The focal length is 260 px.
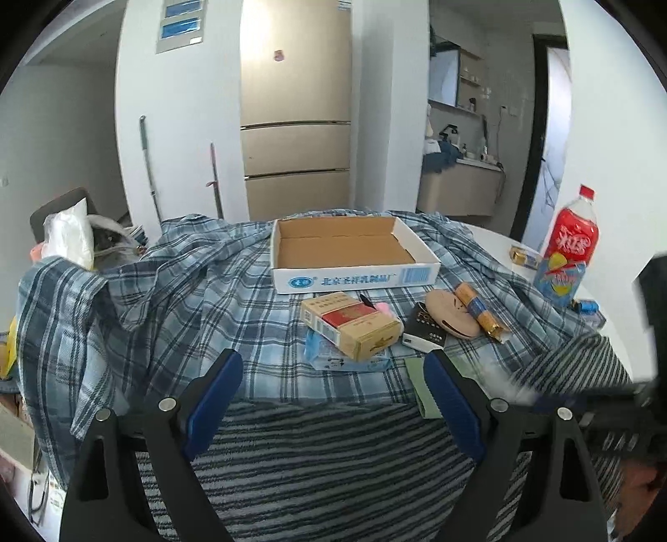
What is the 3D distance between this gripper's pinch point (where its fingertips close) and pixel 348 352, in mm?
92

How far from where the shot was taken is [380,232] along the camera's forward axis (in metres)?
0.509

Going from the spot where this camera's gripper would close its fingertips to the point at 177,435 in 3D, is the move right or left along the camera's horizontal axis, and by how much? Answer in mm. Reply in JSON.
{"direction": "left", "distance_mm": 46}

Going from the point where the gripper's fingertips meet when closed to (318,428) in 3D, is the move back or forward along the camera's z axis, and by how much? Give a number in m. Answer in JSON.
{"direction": "forward", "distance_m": 0.037}

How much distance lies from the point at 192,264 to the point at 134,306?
125mm

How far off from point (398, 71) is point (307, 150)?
715 mm

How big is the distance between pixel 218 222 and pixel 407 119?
48.49 inches

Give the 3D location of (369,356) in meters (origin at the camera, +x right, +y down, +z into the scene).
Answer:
(0.032, 0.067, 0.219)

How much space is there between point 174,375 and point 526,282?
18.95 inches

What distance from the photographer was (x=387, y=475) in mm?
134

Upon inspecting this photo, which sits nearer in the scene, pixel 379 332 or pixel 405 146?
pixel 379 332

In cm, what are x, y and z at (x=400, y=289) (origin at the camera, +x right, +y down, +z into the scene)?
(9.9, 1.2, 36.7)

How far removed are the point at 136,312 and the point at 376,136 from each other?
1.558m

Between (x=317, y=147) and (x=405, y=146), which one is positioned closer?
(x=317, y=147)

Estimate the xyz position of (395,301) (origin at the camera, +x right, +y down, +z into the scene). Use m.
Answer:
(0.085, 0.028, 0.344)

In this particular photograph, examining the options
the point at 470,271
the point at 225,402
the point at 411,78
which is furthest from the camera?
the point at 411,78

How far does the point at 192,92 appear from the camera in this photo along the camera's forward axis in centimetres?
109.7

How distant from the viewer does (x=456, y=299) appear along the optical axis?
0.308 meters

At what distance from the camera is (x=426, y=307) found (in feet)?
0.931

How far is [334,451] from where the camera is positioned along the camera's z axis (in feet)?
0.497

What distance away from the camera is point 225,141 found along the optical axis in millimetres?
1362

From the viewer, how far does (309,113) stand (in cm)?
100.7

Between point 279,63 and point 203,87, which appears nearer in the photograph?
point 279,63

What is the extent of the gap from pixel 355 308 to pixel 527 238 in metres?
2.142

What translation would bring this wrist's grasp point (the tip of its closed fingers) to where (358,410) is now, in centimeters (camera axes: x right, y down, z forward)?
(2.0, 6.7, 5.4)

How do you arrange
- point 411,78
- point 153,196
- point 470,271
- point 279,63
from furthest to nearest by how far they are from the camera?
point 153,196
point 411,78
point 279,63
point 470,271

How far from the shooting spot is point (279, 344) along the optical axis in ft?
0.892
